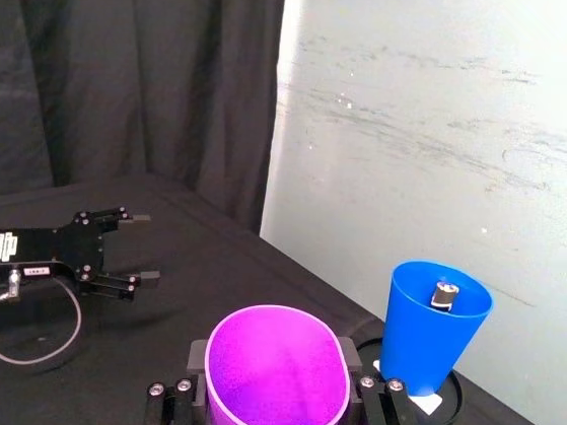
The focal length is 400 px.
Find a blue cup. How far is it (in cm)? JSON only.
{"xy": [426, 340], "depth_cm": 25.3}
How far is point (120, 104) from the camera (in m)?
0.792
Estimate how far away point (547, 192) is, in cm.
57.9
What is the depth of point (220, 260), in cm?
60.5
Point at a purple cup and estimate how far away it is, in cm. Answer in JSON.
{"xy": [275, 365], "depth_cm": 16.7}
